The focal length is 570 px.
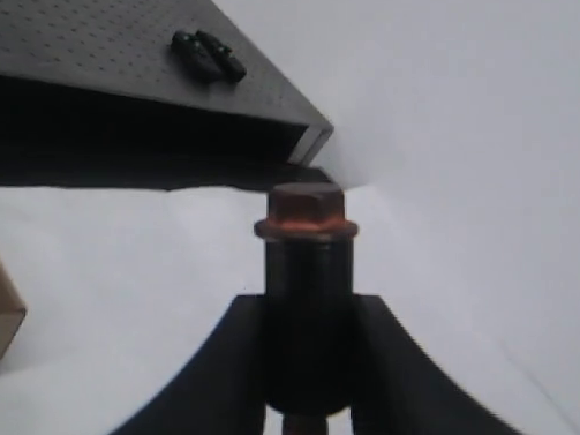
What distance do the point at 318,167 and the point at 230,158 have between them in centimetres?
19.4

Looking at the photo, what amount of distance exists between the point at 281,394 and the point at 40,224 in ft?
1.252

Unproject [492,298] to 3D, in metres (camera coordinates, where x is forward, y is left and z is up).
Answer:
(0.717, -0.253, -0.100)

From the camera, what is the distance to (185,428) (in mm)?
72

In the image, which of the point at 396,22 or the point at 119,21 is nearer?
the point at 119,21

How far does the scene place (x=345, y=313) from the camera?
111 millimetres

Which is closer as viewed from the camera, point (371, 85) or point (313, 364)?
point (313, 364)

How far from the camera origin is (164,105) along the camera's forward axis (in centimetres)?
60.3

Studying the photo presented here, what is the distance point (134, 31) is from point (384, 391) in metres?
0.688

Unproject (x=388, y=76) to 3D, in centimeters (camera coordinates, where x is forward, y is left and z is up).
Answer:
(79.2, -13.9, 19.9)

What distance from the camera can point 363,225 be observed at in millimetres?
746

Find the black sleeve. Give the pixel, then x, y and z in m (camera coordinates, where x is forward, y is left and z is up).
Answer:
(307, 312), at (0.108, -0.003, -0.018)

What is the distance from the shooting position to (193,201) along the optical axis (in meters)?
0.578

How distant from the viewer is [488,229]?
717 millimetres

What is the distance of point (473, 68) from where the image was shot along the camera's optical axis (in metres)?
0.716

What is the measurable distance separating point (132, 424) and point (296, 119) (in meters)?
0.720

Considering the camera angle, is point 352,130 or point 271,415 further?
point 352,130

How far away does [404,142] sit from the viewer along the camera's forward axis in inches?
30.86
